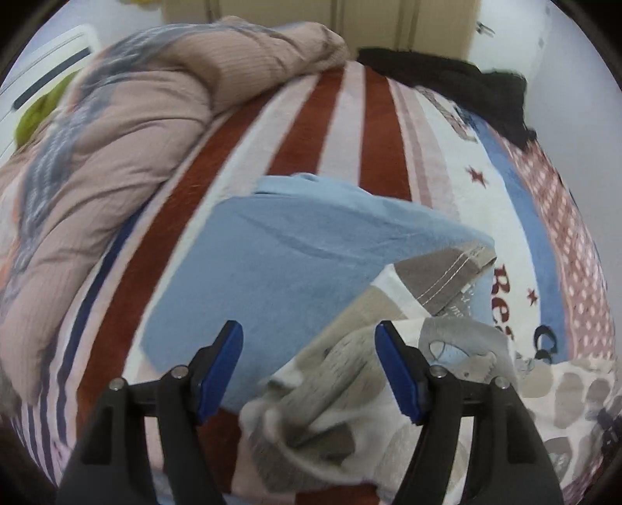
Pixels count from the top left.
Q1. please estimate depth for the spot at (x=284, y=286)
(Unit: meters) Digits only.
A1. 0.188

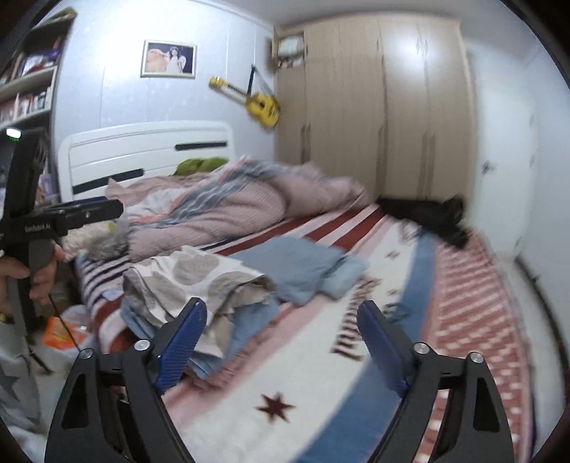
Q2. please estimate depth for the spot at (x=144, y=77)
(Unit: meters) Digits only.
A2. 1.050

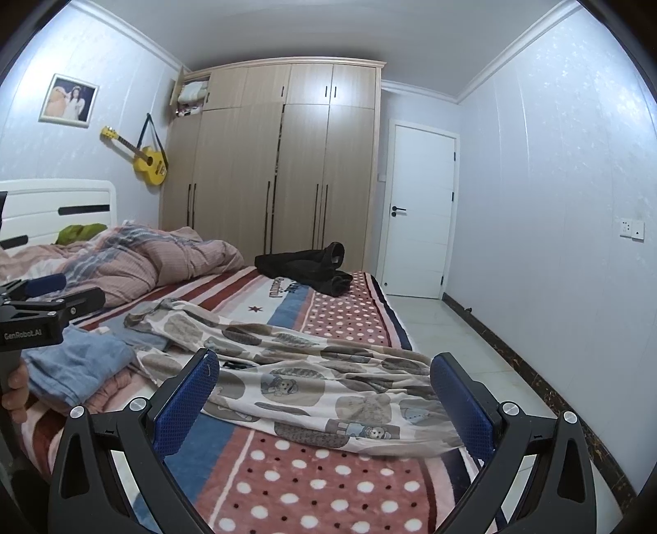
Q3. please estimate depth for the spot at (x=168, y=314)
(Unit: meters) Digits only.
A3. 0.579

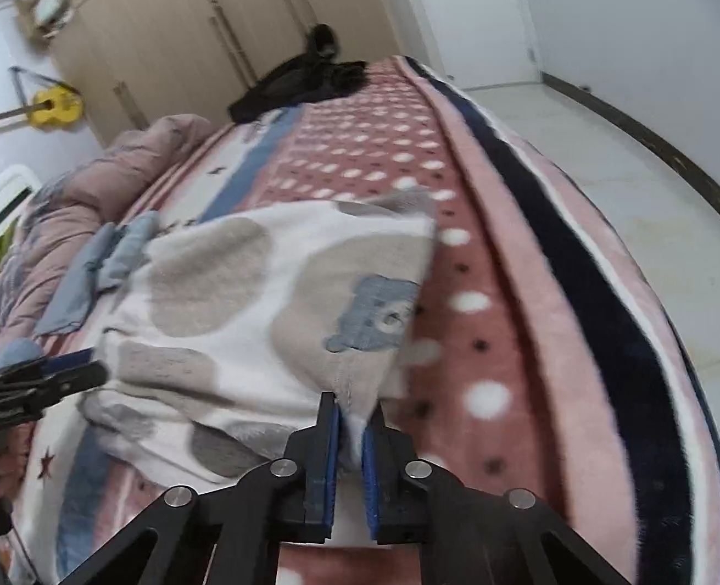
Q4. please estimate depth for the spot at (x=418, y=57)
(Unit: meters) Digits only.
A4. 2.001

